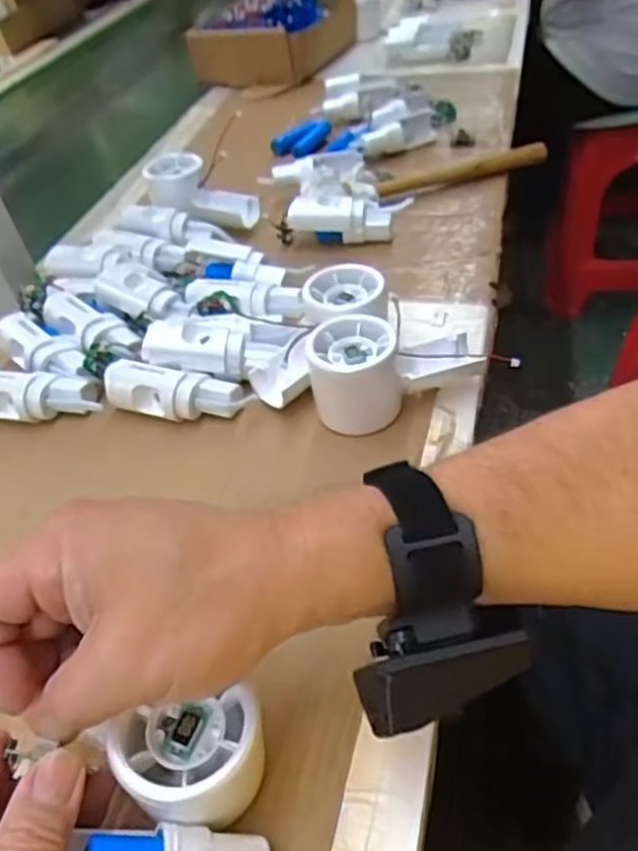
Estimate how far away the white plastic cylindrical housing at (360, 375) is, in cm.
44.3
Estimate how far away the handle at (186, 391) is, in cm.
46.9
